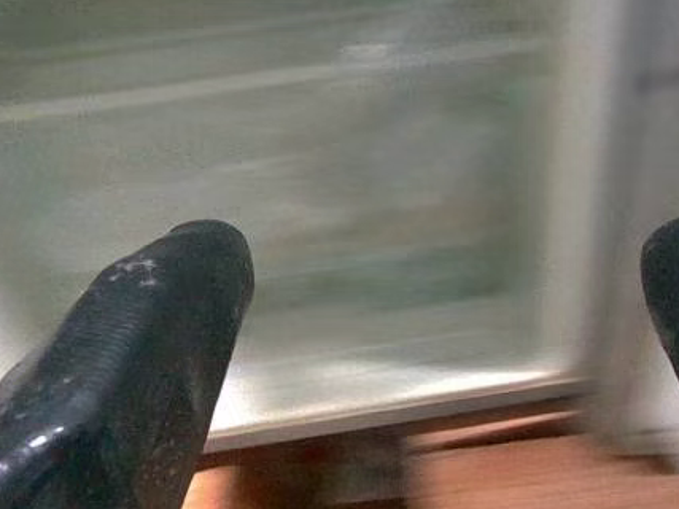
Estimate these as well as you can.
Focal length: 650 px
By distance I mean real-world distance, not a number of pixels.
Q1. What is the Euclidean distance between point column 83, row 438 and point column 579, row 312? No need to be exact.
A1. 16 in

Q2. camera to point column 603, row 24 distance pls
No need to be exact.
A2. 12 in

Q3. Between point column 83, row 438 and point column 398, row 423, what's closest to the camera?
A3. point column 83, row 438

Q4. Is point column 579, row 312 nearer than 40 in to the camera or not? True or false?
A4. true

Q5. Point column 411, row 72 — depth? No need to be exact.
A5. 16 in

Q6. Is point column 368, row 174 less than 10 in from the camera? True or false?
A6. false

Q7. Checking: how far is point column 411, row 72 from point column 398, row 423? No need to be exact.
A7. 10 in

Q8. Estimate depth: point column 396, row 190. No need to be exact.
A8. 18 in

